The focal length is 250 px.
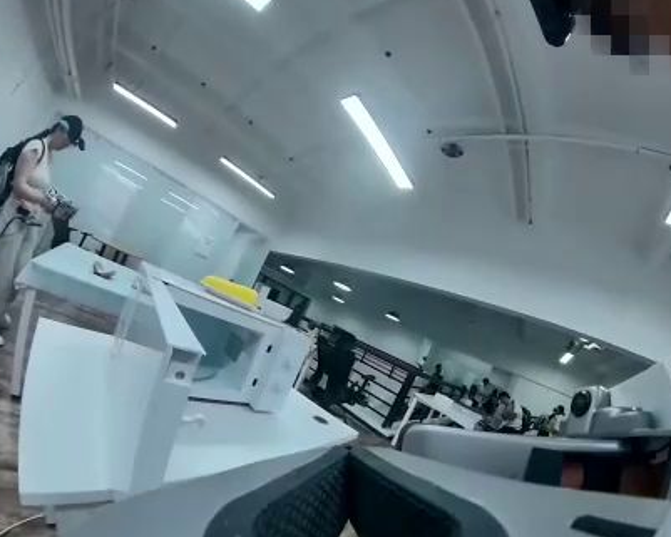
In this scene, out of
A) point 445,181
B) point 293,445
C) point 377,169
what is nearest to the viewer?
point 293,445

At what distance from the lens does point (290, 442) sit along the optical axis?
0.532m

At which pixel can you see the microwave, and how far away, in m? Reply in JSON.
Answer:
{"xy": [236, 363], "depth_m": 0.656}

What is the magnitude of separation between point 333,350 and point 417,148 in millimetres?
2845

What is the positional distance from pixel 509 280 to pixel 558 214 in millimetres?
1094

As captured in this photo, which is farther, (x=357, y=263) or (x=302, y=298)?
(x=302, y=298)

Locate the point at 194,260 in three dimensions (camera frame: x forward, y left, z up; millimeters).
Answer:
(5142, 3000, 269)

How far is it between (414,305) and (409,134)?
124.76 inches

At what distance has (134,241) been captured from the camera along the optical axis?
4232 mm

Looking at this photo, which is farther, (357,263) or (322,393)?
(357,263)

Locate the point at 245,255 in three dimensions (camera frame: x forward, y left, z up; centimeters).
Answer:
(594.2, 213.8, 36.1)

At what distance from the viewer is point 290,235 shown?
5.851 m

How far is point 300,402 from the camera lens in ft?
2.770

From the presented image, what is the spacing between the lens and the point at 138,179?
417.4cm

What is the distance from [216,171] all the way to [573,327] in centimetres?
662.9

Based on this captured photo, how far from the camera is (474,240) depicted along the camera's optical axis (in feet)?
10.822

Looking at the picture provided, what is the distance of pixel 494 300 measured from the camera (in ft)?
9.243

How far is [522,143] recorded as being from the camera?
6.738ft
